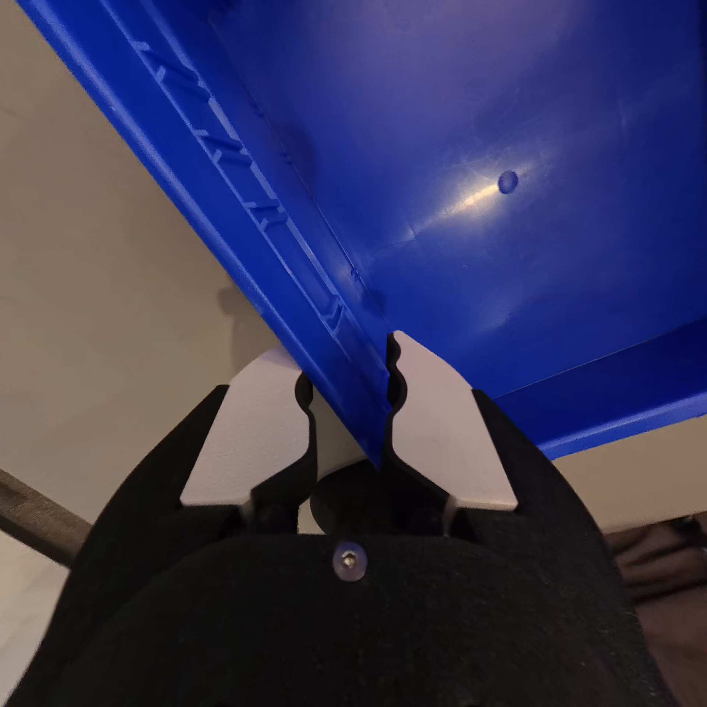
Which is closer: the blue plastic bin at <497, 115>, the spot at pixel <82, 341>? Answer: The blue plastic bin at <497, 115>.
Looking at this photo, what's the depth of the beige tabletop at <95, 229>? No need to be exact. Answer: 182 mm.
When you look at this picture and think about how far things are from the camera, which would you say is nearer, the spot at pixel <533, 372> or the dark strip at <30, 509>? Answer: The spot at pixel <533, 372>.
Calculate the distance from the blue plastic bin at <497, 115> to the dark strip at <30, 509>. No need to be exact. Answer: 2561 mm.
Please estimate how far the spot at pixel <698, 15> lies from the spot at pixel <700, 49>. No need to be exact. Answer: 12 mm.
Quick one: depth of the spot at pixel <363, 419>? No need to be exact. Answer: 126 mm.
